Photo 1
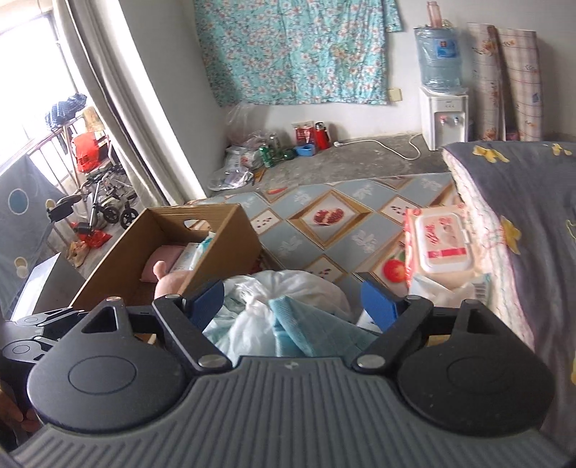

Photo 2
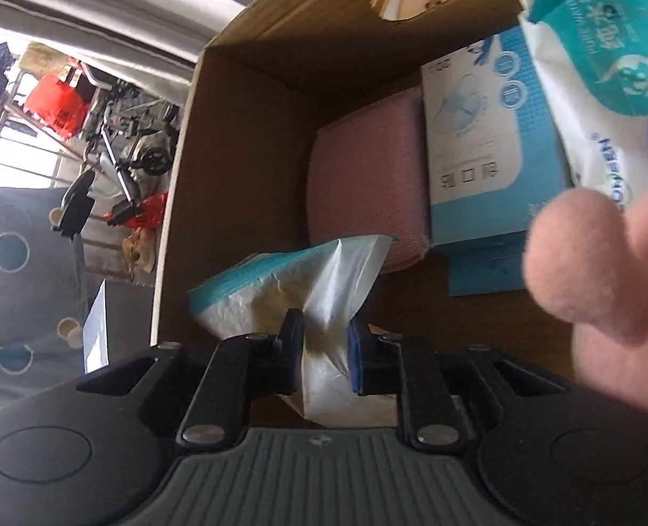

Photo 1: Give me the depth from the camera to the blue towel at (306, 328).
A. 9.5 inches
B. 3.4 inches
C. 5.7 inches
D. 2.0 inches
A

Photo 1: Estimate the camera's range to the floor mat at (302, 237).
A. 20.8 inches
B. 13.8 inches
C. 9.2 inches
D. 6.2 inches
A

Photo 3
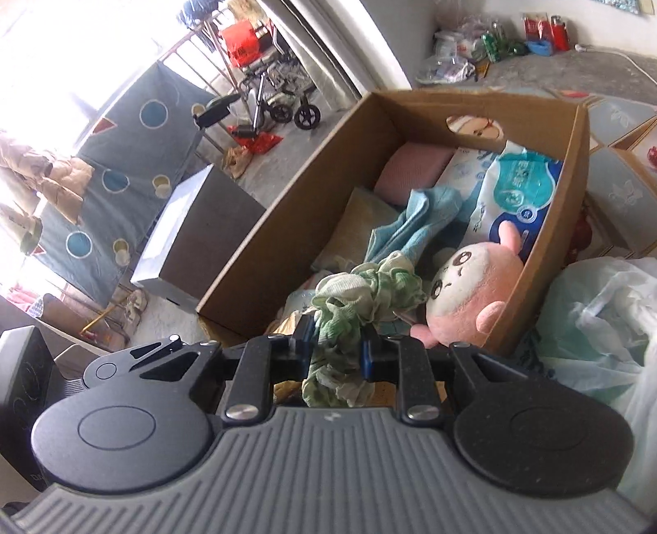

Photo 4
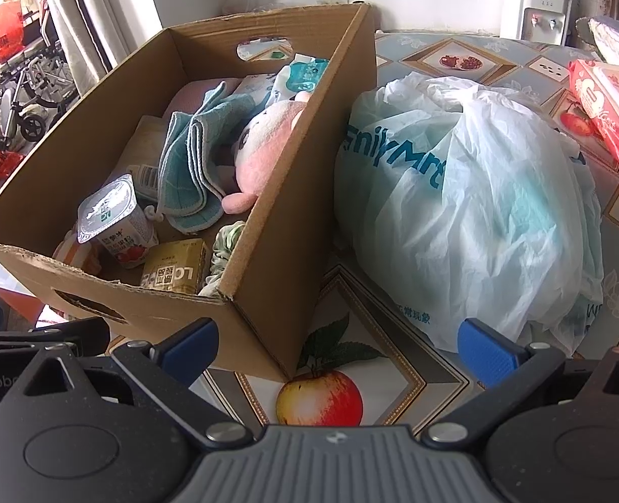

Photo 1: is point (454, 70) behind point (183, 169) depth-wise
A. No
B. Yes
A

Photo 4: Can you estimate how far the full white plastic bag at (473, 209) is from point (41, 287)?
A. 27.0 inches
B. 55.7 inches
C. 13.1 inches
C

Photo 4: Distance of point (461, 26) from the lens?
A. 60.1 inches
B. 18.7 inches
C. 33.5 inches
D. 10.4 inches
A

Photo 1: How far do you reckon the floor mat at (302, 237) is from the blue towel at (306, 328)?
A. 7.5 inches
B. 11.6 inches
B

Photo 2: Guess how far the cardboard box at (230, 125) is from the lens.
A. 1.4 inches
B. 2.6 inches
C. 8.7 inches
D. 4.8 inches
C

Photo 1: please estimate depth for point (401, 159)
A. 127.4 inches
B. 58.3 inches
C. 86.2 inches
B

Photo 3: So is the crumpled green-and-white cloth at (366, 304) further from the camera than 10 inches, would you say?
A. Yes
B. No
B

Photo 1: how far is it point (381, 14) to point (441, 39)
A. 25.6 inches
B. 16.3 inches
B

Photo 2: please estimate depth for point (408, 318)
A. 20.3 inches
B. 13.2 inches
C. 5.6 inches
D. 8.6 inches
D

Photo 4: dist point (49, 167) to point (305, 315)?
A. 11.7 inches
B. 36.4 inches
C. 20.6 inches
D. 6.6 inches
A

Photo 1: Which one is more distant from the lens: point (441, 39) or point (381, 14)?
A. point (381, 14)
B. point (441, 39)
A

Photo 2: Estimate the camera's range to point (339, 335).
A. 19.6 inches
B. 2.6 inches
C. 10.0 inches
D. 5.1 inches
D

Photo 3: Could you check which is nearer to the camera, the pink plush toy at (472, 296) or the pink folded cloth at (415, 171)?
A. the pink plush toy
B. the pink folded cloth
A

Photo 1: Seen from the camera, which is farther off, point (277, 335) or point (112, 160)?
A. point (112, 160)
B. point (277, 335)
A

